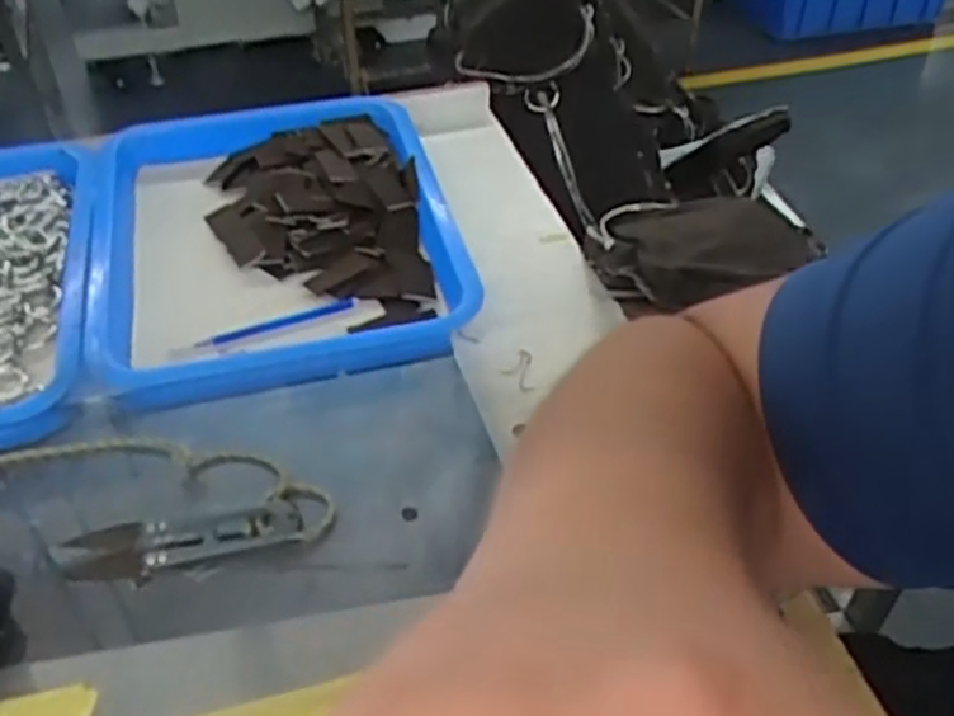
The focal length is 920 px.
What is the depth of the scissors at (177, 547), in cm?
41.1
